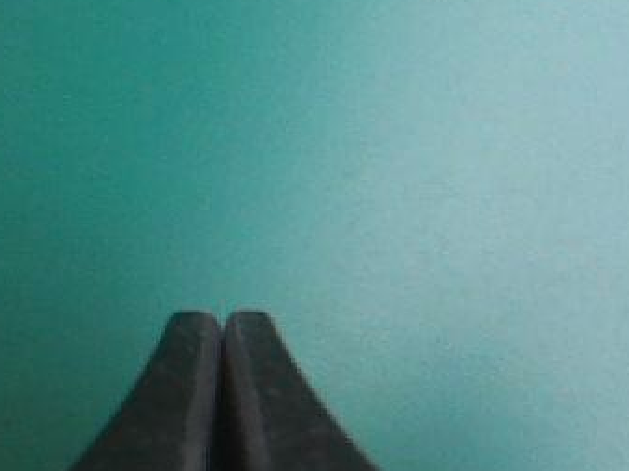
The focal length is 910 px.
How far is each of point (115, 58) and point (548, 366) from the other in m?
0.190

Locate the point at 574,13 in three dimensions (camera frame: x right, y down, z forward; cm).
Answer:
(9.0, -7.8, 32.8)

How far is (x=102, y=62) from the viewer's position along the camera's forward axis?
348 millimetres

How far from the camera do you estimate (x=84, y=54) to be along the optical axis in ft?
1.145

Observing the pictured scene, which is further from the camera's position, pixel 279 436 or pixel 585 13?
pixel 585 13

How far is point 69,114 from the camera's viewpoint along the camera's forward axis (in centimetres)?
34.6

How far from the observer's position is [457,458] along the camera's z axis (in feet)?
1.022

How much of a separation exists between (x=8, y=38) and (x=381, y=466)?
21.4 centimetres

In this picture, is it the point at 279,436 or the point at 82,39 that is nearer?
the point at 279,436

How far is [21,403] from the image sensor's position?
0.330 m

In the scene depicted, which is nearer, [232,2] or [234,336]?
[234,336]

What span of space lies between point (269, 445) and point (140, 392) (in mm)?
16

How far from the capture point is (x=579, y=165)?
0.320 meters

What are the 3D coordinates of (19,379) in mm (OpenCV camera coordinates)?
(-107, 52, 332)

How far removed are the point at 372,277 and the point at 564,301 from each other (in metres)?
0.062

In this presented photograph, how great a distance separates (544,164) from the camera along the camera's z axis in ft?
1.055

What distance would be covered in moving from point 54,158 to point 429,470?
0.173 metres

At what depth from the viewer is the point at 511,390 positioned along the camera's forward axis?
313 mm

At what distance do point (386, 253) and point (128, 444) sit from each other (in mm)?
241

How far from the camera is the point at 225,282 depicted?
0.330m

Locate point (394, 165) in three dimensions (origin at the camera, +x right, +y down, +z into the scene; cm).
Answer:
(2.8, -2.5, 32.8)
